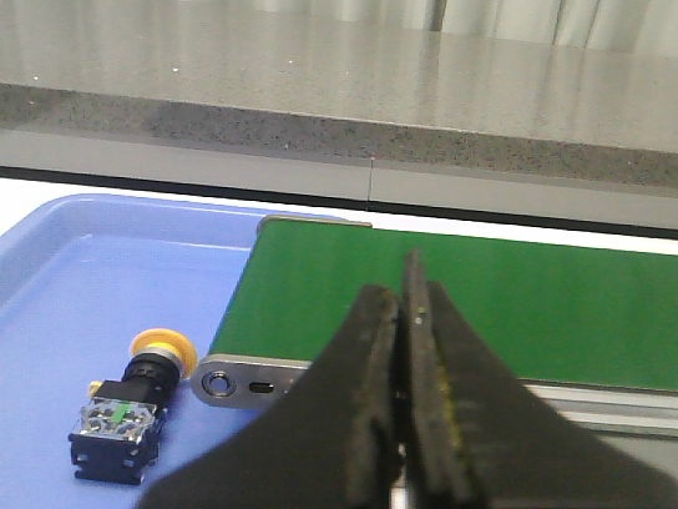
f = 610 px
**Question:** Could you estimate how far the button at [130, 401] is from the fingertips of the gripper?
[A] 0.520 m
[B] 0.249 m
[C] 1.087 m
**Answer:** [B] 0.249 m

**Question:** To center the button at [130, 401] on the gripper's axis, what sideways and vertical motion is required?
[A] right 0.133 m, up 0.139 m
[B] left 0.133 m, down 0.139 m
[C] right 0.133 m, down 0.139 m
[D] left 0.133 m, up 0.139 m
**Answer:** [B] left 0.133 m, down 0.139 m

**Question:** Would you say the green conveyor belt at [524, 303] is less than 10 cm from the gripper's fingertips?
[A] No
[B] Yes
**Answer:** [A] No

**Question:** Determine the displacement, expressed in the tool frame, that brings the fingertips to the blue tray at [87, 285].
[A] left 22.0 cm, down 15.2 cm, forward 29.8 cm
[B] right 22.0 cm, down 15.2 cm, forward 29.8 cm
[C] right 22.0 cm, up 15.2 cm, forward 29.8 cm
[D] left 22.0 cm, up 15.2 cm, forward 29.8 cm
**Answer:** [A] left 22.0 cm, down 15.2 cm, forward 29.8 cm

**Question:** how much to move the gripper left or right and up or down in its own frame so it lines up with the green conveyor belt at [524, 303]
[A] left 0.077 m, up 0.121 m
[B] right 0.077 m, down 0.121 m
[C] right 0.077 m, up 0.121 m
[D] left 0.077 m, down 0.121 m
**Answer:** [B] right 0.077 m, down 0.121 m

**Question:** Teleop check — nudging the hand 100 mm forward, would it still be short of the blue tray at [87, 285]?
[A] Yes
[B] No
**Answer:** [A] Yes

